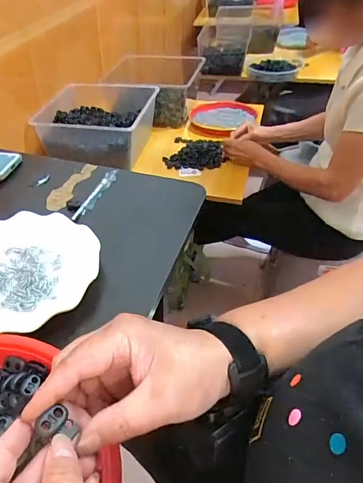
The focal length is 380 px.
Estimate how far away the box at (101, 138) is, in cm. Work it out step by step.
Edges: (28, 123), (152, 123)
Real size ≈ 38.1 cm
Size in pixels = 152 - 28 = 124 px
Distance from the camera = focal length × real size / size in pixels = 380 × 38.1 / 124 = 116.8 cm
